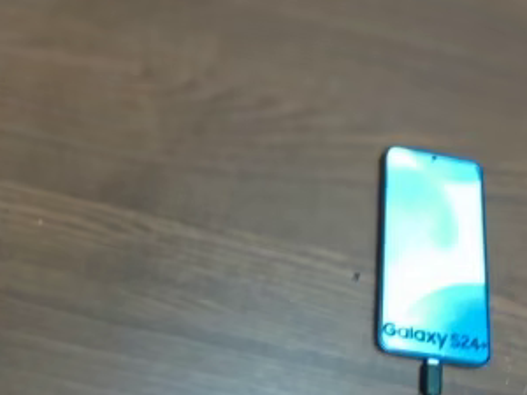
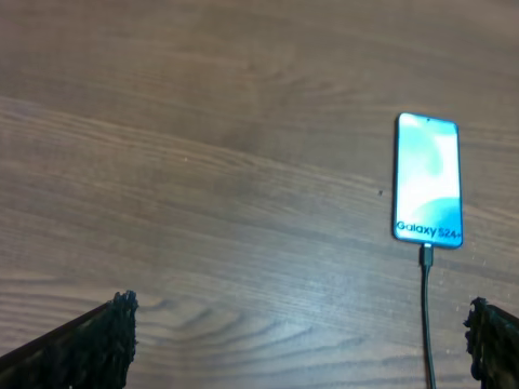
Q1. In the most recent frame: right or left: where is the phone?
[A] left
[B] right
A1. B

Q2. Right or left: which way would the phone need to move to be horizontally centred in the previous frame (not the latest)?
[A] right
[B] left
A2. B

